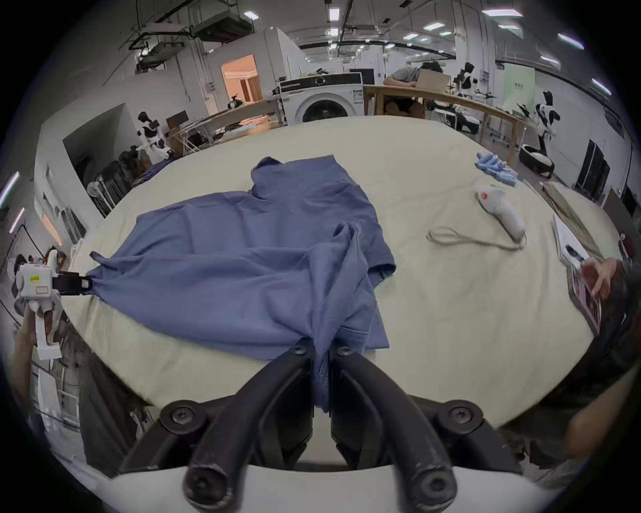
point (416,234) camera distance (inches): 9.0
sensor-to-point (335,125) distance (inches): 27.3
farther of point (466,297) and point (157,203): point (157,203)
point (423,210) depth from viewpoint (inches): 10.1
viewer distance to point (188,160) (inches): 31.5
range to point (198,178) (inches): 20.5
